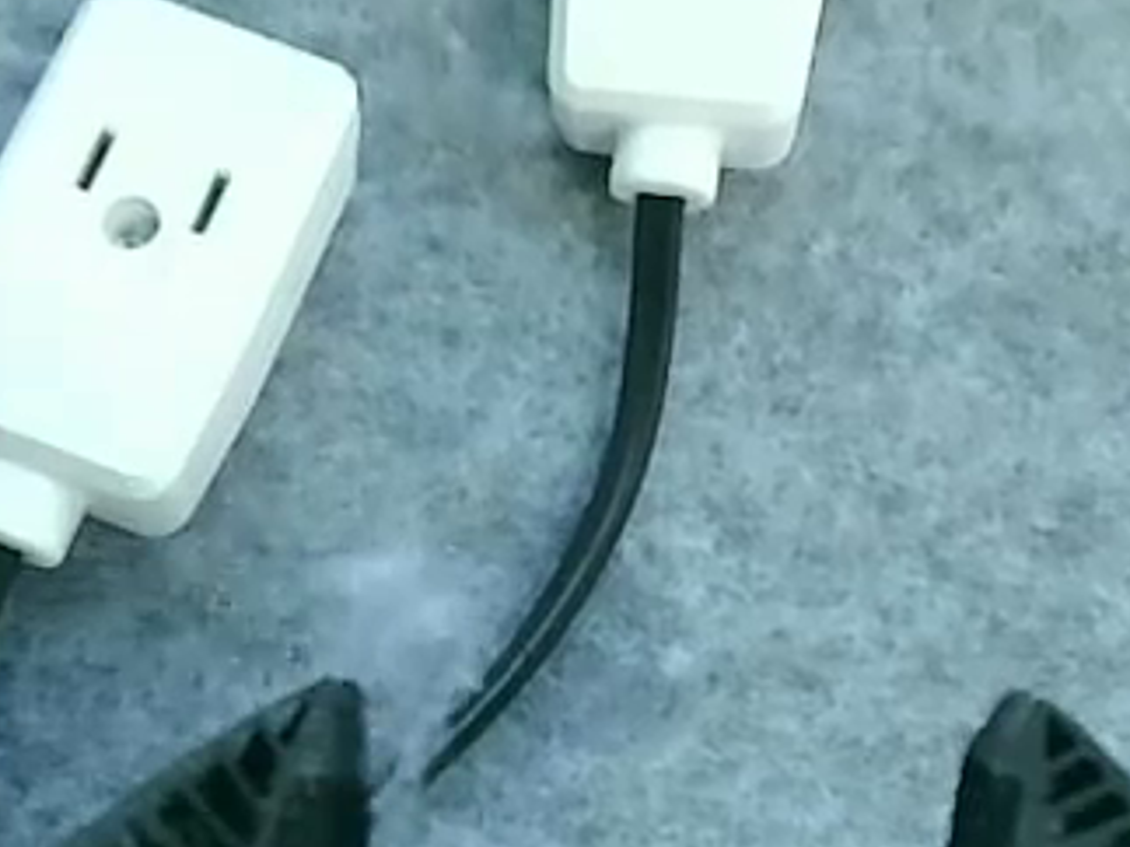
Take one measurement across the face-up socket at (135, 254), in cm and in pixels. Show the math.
Real span ≈ 5.6 cm
Edge pixels: (5, 541), (238, 28)
Apparent span = √((238 - 5)² + (541 - 28)²) = 563 px
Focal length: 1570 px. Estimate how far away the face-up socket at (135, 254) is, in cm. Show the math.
Depth = focal length · real span / apparent span = 1570 · 5.6 / 563 = 15.6 cm
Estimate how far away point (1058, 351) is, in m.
0.182
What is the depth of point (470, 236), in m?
0.176
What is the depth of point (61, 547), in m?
0.146
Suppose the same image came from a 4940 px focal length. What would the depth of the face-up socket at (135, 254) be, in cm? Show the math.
Depth = focal length · real span / apparent span = 4940 · 5.6 / 563 = 49.1 cm
